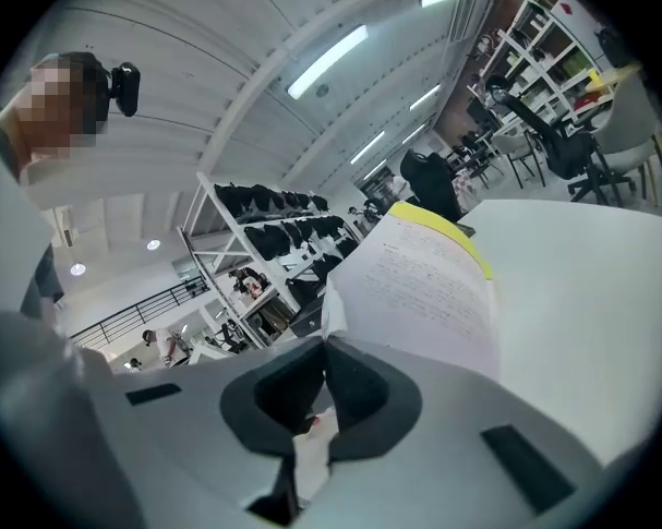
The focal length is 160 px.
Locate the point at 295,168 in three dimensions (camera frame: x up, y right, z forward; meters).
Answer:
(1.936, -0.719, 2.962)

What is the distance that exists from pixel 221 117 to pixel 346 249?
2.097 m

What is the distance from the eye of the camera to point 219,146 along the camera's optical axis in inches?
52.26

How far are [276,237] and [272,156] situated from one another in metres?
2.197

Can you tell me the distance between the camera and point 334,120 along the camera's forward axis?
2.419 meters

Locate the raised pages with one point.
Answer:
[419,291]

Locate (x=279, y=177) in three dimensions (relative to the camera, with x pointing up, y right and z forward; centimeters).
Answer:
(177.6, -103.9, 299.8)

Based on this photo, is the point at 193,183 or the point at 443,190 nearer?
the point at 443,190

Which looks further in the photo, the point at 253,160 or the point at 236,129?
the point at 253,160

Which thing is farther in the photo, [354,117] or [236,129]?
[354,117]

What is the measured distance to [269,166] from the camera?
2516 mm

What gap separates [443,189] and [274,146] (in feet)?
8.224

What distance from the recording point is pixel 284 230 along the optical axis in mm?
1165

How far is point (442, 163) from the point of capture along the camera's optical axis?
719 mm

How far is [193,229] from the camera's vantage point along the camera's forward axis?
1.084 meters

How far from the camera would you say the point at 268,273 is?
0.890m

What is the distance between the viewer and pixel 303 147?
8.724 ft

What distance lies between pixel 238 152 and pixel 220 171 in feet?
1.247
